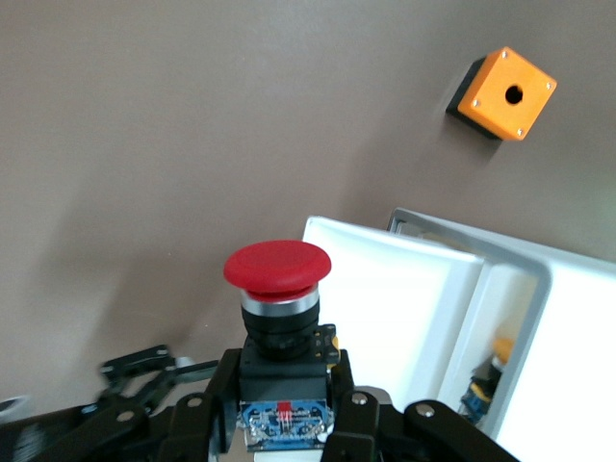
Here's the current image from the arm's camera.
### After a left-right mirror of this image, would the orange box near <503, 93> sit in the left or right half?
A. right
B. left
B

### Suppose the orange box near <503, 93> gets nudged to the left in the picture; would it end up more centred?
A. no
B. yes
B

